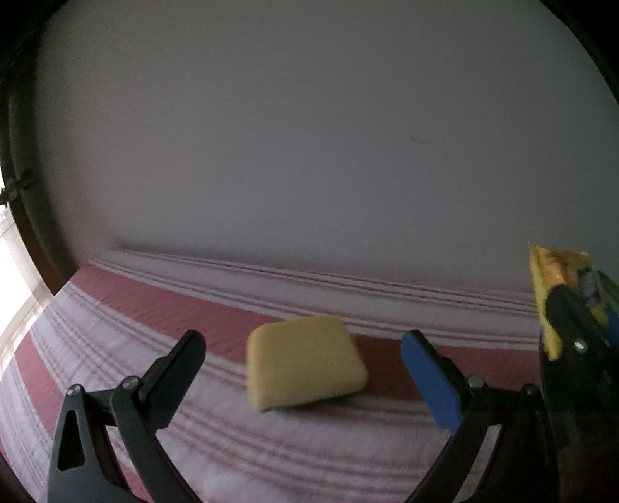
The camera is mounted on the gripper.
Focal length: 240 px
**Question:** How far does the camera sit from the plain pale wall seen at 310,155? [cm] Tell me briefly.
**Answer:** That's 22.9 cm.

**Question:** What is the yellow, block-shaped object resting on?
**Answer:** It is resting on a striped cloth.

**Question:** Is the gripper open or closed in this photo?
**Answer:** The gripper is open.

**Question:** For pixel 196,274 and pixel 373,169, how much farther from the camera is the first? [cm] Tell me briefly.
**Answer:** Pixel 196,274 is 6.5 cm farther back.

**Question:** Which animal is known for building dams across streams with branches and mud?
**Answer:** The beaver is known for building dams across streams.

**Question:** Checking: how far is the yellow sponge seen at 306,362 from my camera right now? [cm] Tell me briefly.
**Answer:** The depth is 14.2 cm.

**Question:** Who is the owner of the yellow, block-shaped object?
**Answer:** The photo cannot tell.

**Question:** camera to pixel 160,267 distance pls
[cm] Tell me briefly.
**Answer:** Roughly 30.1 cm from the viewpoint.

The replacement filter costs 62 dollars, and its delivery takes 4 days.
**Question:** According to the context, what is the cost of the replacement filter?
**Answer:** The replacement filter costs 62 dollars.

